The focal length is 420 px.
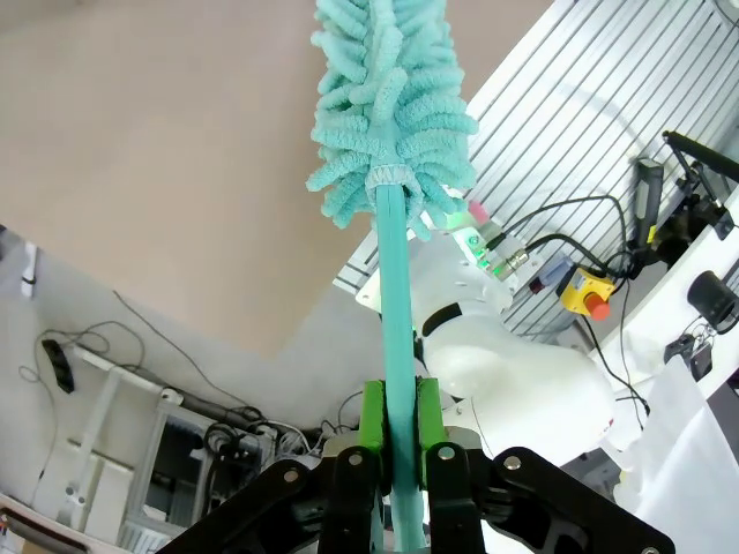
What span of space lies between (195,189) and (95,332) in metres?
1.628

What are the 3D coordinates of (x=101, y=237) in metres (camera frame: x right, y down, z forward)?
(-0.347, -0.060, 0.451)

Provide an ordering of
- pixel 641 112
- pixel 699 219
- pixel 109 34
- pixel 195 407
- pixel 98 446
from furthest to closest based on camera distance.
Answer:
pixel 98 446 > pixel 195 407 > pixel 699 219 > pixel 641 112 > pixel 109 34

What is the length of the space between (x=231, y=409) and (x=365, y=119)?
2.032 m

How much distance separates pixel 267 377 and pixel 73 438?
1.542 meters

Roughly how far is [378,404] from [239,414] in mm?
2027

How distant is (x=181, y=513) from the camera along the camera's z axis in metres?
1.862

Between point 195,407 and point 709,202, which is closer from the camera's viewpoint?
point 709,202

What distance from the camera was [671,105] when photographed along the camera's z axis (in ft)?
1.817

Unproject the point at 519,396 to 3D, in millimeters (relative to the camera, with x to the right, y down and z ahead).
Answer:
(136, 106, 373)

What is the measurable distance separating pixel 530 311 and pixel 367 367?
3.807 feet

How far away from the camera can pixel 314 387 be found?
187.3 centimetres

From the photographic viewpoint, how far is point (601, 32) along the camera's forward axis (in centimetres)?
48.7

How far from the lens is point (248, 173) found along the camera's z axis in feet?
1.426

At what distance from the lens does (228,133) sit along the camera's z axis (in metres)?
0.406

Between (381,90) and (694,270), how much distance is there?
77.8cm

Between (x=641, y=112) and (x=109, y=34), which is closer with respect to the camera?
(x=109, y=34)

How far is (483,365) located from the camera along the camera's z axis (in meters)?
0.442

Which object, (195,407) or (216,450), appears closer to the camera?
(216,450)

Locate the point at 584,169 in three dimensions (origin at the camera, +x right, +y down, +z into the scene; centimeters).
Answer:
(34.5, -19.1, 61.5)

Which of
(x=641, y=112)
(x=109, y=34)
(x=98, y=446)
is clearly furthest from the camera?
(x=98, y=446)

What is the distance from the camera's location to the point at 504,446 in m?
0.358

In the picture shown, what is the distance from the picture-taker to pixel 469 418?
383 mm
